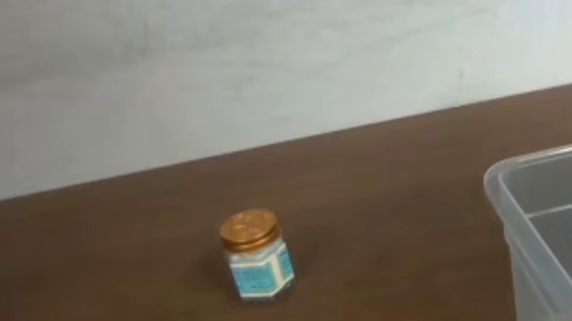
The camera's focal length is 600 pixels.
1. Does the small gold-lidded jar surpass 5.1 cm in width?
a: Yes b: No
b
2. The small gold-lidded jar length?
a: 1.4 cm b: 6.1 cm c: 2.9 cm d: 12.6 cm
b
